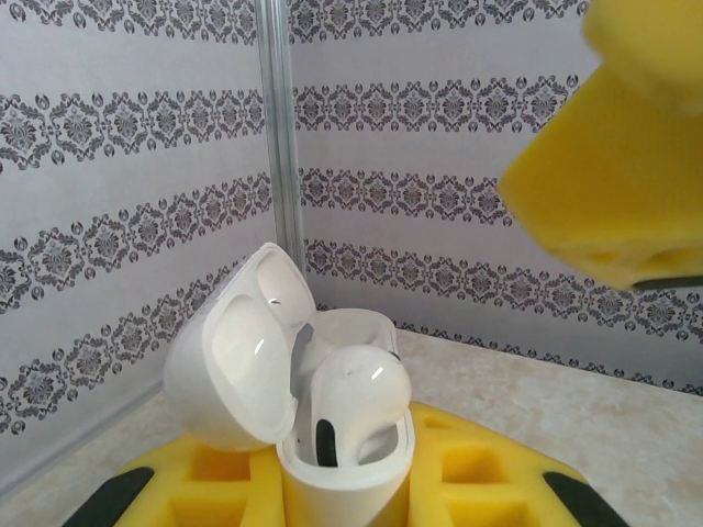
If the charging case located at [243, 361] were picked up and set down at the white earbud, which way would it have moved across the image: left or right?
right
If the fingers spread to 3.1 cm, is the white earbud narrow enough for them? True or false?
true
